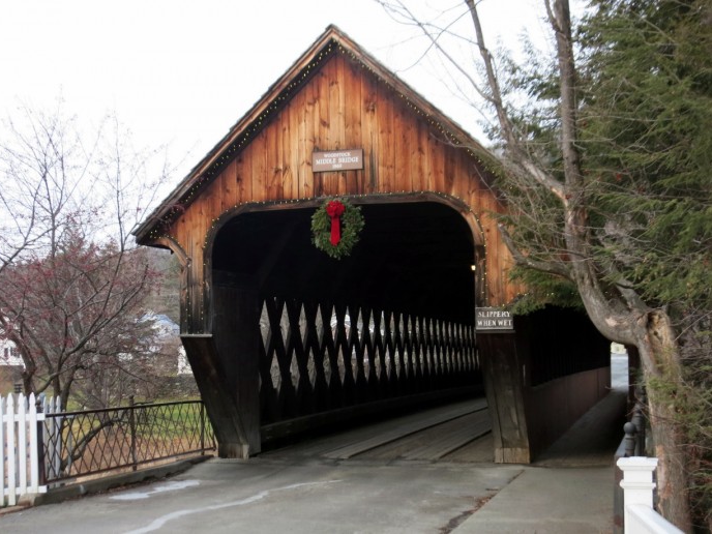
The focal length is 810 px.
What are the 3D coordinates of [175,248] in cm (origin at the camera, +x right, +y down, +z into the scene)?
(-252, -25, 1133)

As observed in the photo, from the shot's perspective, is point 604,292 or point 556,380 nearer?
point 604,292

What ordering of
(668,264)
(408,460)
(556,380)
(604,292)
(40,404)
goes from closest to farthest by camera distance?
(668,264) → (604,292) → (40,404) → (408,460) → (556,380)

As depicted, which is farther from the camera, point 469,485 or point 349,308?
point 349,308

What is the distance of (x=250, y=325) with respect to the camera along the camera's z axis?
1224 centimetres

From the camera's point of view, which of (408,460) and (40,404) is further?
(408,460)

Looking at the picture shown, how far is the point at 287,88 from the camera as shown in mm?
10739

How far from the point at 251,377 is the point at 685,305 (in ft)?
26.3

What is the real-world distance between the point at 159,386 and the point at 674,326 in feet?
38.8

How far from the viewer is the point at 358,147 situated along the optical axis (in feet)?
34.6

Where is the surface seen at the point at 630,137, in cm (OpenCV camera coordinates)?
(203, -96, 600)

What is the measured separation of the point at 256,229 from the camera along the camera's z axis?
1233 cm

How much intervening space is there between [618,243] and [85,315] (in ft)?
27.1

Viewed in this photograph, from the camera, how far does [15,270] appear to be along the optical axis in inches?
410

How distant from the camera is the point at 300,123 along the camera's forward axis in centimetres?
1084

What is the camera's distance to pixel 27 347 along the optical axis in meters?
10.2

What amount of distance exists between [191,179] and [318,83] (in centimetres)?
214

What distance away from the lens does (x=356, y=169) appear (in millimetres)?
10524

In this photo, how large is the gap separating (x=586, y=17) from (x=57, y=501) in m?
7.10

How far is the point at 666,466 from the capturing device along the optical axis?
18.8 feet

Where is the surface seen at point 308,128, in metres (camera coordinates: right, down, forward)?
(-0.63, -1.83, 10.79)

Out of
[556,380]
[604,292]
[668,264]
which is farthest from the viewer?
[556,380]

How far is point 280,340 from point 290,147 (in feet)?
12.4
